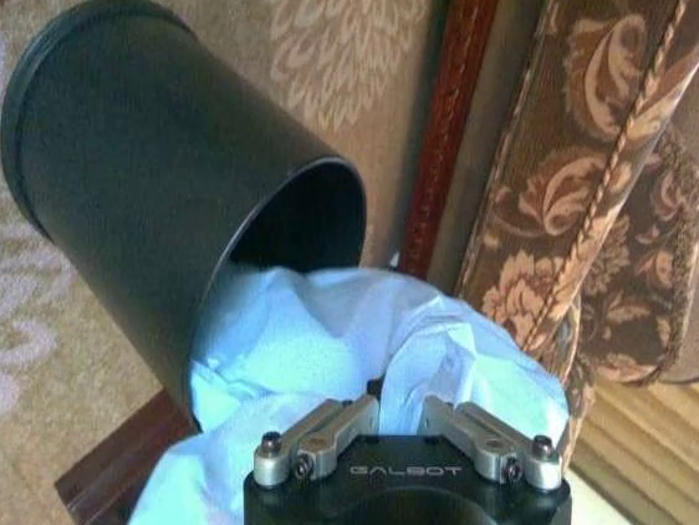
Input: Range to the bin at (x=156, y=189)?
[1] 30.5 centimeters [2] 14.1 centimeters
Output: 1
Input: Quick one: depth of the surface at (x=133, y=302)?
[1] 67.8 centimeters [2] 325.0 centimeters [3] 31.0 centimeters [4] 148.4 centimeters
Output: 3
Input: What's the depth to the surface at (x=460, y=18)?
[1] 72.6 centimeters [2] 34.3 centimeters
Output: 1
Input: Camera-to-surface at (x=85, y=1) range?
[1] 37.8 centimeters [2] 60.3 centimeters [3] 96.4 centimeters
Output: 1
Input: Depth estimate for the surface at (x=113, y=462), please.
[1] 61.9 centimeters [2] 32.5 centimeters [3] 117.9 centimeters
Output: 1
Input: Depth estimate for the surface at (x=577, y=380), please.
[1] 147.8 centimeters [2] 80.5 centimeters
Output: 1
